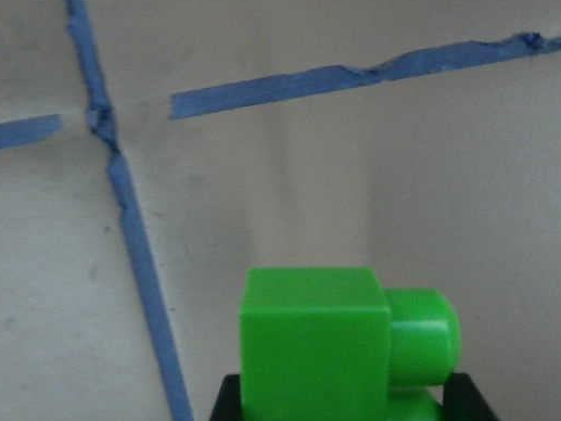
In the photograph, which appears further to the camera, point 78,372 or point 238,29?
point 78,372

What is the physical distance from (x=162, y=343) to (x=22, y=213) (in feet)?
0.28

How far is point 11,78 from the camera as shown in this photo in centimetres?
21.3

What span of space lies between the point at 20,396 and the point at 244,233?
135mm

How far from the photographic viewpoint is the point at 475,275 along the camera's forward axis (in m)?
0.22

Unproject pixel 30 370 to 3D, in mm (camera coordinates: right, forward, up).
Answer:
(-117, 242, -75)

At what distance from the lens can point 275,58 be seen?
0.21m

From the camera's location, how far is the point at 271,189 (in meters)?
0.22

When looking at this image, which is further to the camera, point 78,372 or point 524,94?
point 78,372

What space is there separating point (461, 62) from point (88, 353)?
0.21 metres

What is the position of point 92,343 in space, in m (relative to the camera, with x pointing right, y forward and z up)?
(-0.087, 0.237, -0.062)

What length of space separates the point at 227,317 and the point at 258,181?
65 mm

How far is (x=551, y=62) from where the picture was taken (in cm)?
20.3

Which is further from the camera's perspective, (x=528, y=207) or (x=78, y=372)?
(x=78, y=372)

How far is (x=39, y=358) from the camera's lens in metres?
0.24

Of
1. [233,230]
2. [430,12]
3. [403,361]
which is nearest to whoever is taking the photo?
[403,361]

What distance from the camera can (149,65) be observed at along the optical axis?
8.25 inches

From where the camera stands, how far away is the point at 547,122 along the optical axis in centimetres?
20.8

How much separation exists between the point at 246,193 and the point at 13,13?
117mm

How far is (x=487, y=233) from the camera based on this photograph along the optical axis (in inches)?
8.63

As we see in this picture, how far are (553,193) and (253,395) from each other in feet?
0.53

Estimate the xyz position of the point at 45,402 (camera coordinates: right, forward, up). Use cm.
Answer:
(-11.2, 24.5, -9.1)

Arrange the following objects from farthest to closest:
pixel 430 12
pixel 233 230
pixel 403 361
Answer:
pixel 233 230
pixel 430 12
pixel 403 361
